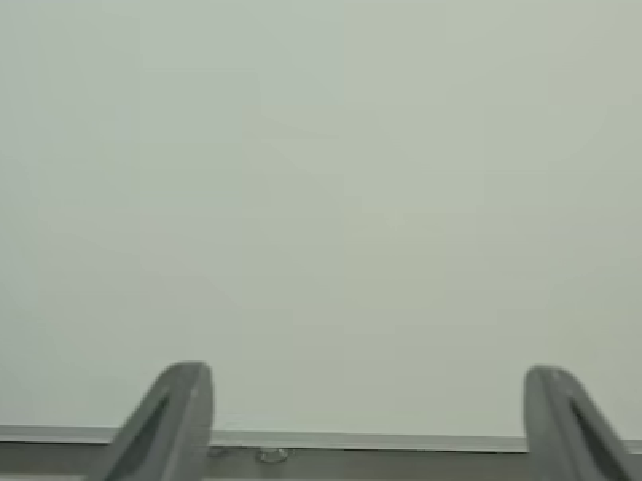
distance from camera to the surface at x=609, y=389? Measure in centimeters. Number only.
84.0
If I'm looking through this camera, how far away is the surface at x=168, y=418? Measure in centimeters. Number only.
9.5
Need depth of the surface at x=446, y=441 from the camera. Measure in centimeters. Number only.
85.6
